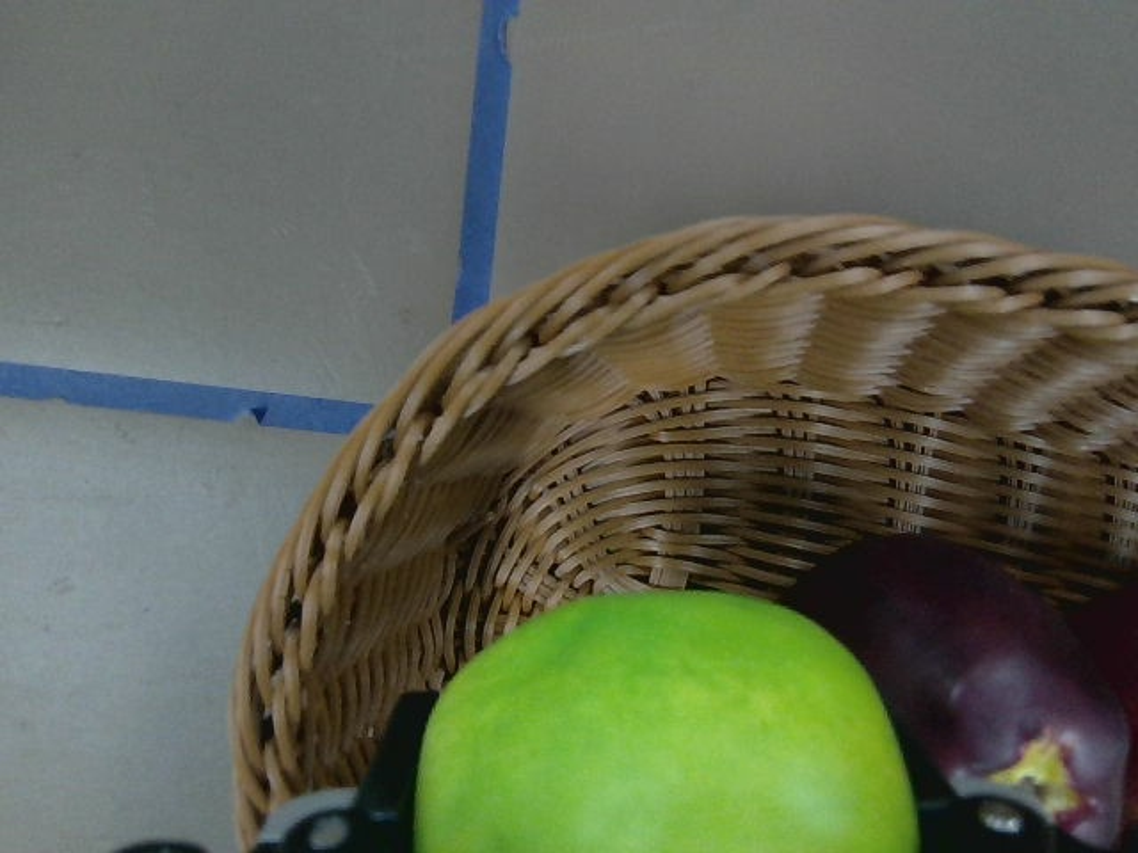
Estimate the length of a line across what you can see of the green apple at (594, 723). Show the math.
Actual size ≈ 7.4 cm
Opposite edges: (429, 723), (889, 723)
Size in pixels = 889 − 429 = 460 px
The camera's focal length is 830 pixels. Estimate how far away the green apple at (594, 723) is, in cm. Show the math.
Depth = focal length × actual size ÷ size in pixels = 830 × 7.4 ÷ 460 = 13.4 cm
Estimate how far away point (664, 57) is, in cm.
23.2
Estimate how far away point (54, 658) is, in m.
0.244
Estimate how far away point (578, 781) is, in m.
0.122
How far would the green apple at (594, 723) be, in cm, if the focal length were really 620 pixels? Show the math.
Depth = focal length × actual size ÷ size in pixels = 620 × 7.4 ÷ 460 = 10.0 cm
